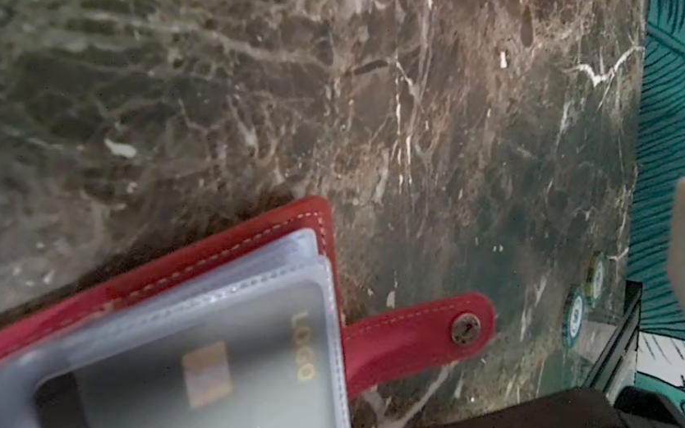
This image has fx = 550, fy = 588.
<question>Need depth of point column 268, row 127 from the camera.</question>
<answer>13.0 centimeters.</answer>
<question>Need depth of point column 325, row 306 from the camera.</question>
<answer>12.1 centimeters.</answer>
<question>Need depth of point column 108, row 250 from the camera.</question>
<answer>10.1 centimeters.</answer>
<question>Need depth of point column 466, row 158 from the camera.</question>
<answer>21.6 centimeters.</answer>
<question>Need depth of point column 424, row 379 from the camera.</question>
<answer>20.7 centimeters.</answer>
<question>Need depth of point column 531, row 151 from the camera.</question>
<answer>27.6 centimeters.</answer>
